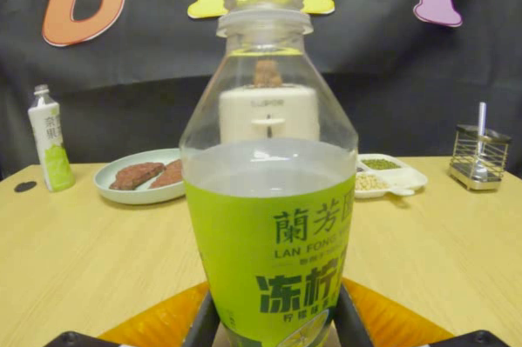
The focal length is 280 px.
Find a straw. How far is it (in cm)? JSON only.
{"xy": [478, 163], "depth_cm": 36.5}
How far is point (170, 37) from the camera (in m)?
0.52
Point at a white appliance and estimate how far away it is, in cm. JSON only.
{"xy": [267, 108], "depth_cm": 7.8}
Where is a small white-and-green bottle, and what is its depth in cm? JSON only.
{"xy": [50, 138], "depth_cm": 34.9}
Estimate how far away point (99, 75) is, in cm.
52.2
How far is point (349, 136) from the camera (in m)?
0.09
